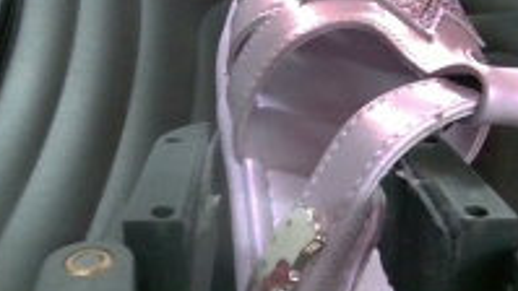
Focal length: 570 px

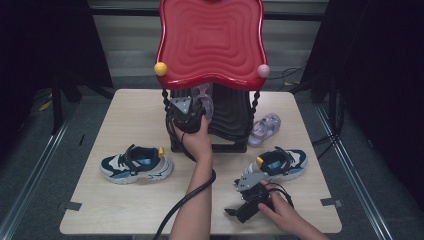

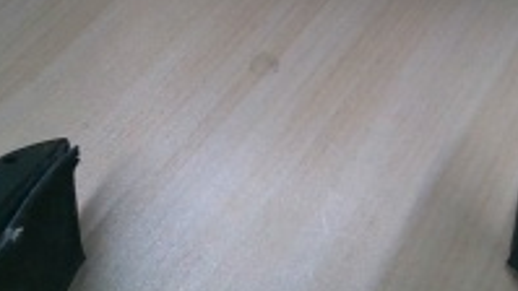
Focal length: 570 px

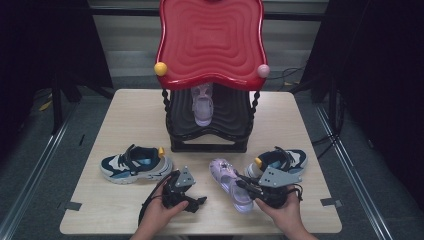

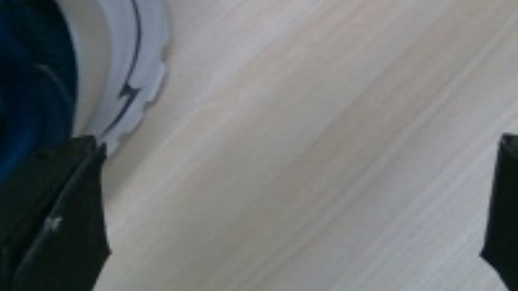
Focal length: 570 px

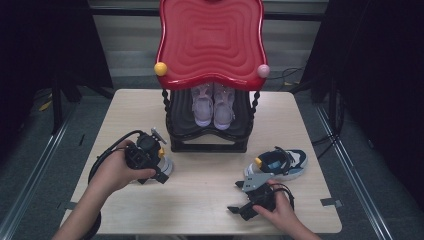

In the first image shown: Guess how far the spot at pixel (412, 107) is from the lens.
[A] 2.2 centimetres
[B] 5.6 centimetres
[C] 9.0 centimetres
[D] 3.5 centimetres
C
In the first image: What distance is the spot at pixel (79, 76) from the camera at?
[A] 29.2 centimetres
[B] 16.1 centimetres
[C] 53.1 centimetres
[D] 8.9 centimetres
B
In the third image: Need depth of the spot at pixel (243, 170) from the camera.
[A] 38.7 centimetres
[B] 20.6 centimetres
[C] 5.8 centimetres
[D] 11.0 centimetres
D
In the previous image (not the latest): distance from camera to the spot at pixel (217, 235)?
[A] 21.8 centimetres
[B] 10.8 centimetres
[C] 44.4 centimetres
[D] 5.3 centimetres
A
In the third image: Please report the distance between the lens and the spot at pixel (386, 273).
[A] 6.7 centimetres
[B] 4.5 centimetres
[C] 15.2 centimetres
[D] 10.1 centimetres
D
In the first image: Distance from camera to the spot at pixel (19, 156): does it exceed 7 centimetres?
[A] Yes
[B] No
A
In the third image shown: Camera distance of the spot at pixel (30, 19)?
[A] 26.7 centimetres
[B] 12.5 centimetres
B
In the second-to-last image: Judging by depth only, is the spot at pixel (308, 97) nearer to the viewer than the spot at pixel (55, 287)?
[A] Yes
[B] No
B
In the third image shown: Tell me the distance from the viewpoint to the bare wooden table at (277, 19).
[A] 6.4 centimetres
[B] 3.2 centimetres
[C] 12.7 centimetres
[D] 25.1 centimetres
C
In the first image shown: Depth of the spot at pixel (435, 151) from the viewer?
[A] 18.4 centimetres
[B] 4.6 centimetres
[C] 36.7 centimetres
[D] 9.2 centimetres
D
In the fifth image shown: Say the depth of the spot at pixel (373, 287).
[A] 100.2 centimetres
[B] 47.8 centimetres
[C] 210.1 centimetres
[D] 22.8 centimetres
D
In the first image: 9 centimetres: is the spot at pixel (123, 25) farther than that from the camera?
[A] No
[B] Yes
B
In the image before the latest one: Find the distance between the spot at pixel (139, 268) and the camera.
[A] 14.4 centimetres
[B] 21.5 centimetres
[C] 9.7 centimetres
B
